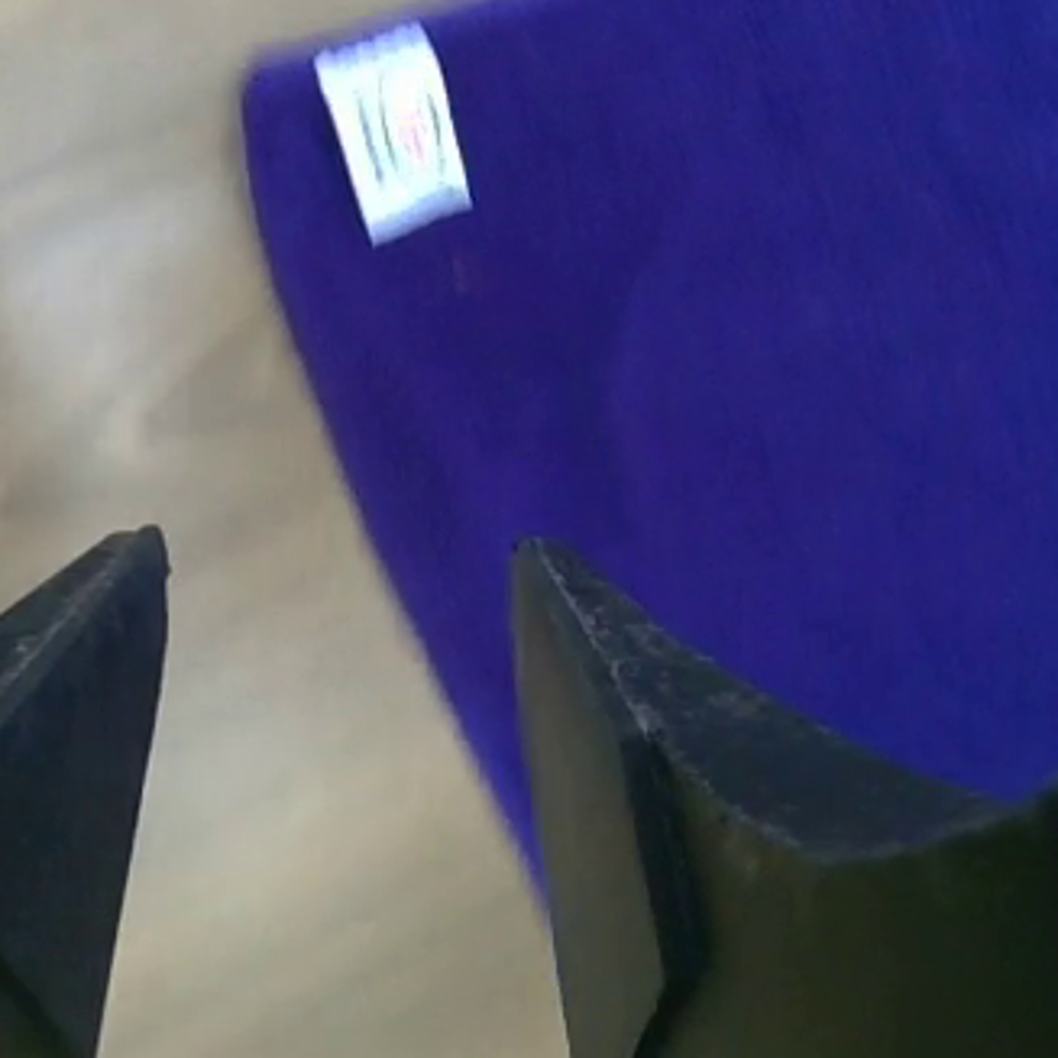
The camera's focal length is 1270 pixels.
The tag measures 25 mm across.
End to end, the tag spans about 40 mm.
